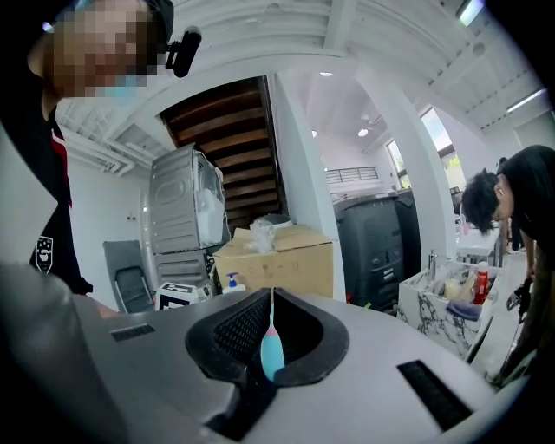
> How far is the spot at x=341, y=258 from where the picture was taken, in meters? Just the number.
0.741
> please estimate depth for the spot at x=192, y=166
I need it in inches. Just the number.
34.0
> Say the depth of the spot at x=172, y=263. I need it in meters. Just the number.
0.814
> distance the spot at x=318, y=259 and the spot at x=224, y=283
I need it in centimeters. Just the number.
43.4
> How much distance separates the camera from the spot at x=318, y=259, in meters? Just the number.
0.507
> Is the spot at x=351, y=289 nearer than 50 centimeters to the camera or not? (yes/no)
No.
